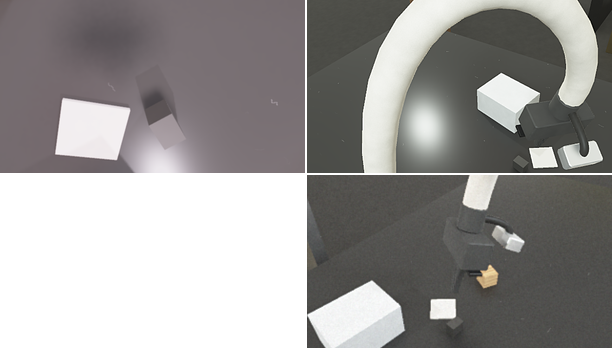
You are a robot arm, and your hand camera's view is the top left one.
**What is the Euclidean distance between the block at (164, 125) and the spot at pixel (93, 119)?
a. 3.1 cm
b. 5.9 cm**
b

**Depth of the block at (164, 125) from the viewer?
a. 35.8 cm
b. 17.2 cm
c. 74.4 cm**
b

**depth of the spot at pixel (212, 157)
a. 8.8 cm
b. 14.3 cm
c. 37.2 cm
d. 23.0 cm**
d

**the tile at (91, 129) vs the spot at pixel (161, 5), which is further away
a. the tile at (91, 129)
b. the spot at pixel (161, 5)**
a

**Depth to the spot at pixel (269, 98), please.
a. 38.3 cm
b. 21.1 cm**
b

**Give me the range from the camera to the spot at pixel (289, 12).
a. 9.2 cm
b. 34.4 cm
c. 17.8 cm
d. 4.7 cm**
c

**Between the spot at pixel (269, 98) and the tile at (91, 129), what's the distance?
a. 30.0 cm
b. 16.5 cm
c. 5.0 cm
d. 9.1 cm**
b

